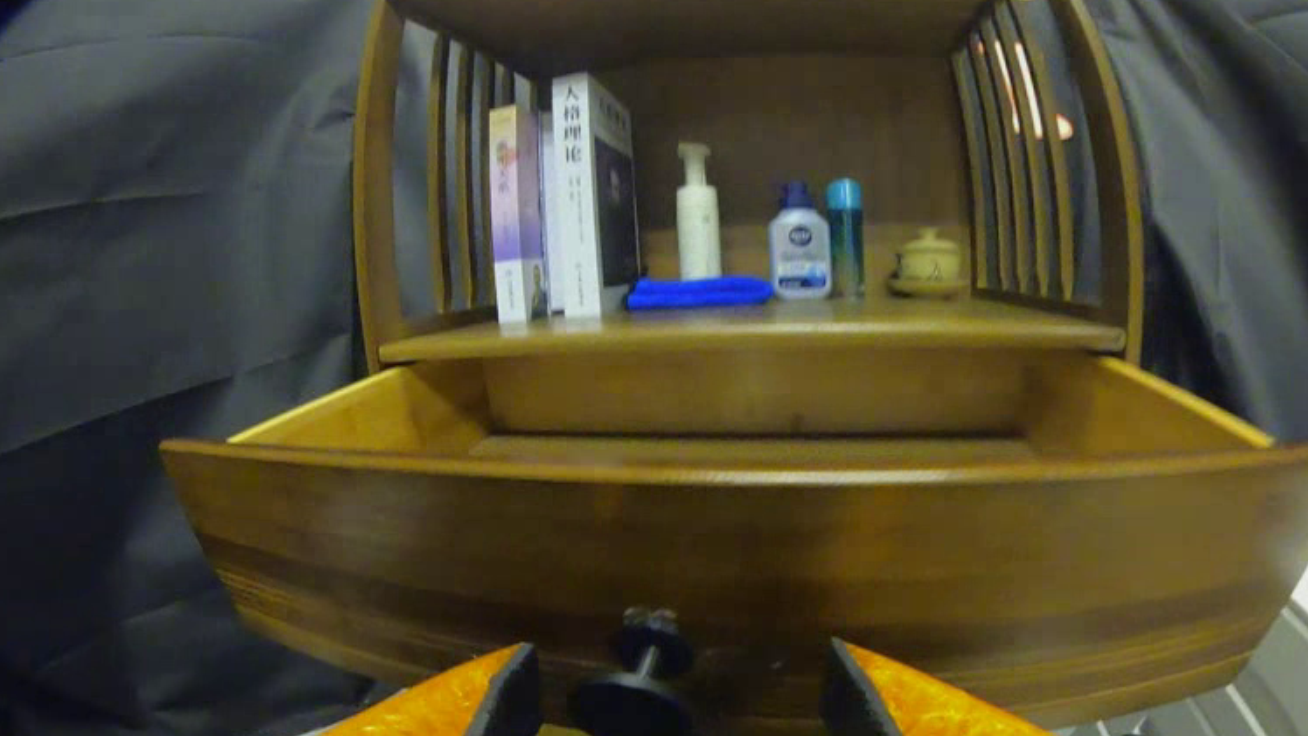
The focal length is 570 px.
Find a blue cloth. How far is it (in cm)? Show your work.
Pixel: (728, 291)
Opposite edges: (628, 295), (771, 288)
Size in the image = √((771 - 628)² + (295 - 288)²) = 143 px
Actual size ≈ 13.3 cm
Depth = focal length × actual size / size in the image = 570 × 13.3 / 143 = 53.0 cm
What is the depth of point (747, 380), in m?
0.459
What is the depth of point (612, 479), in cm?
15.2
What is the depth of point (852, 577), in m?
0.152
